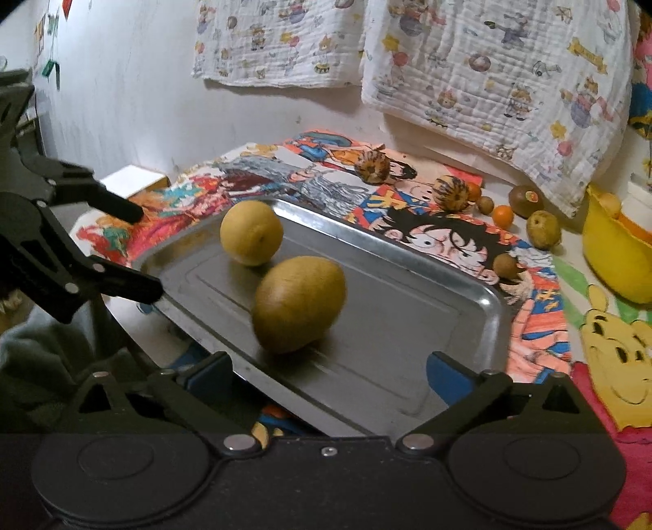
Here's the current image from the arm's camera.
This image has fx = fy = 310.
### Measured side to side, is the round yellow fruit seen at (250, 230) larger than 10 cm? Reply YES or NO.
NO.

### how far away is the kiwi seen at (526, 201) from the camera in this shot
40.5 cm.

### Which of the round yellow fruit seen at (250, 230) and the yellow-green fruit seen at (544, 232) is at the greater distance from the camera?
The yellow-green fruit.

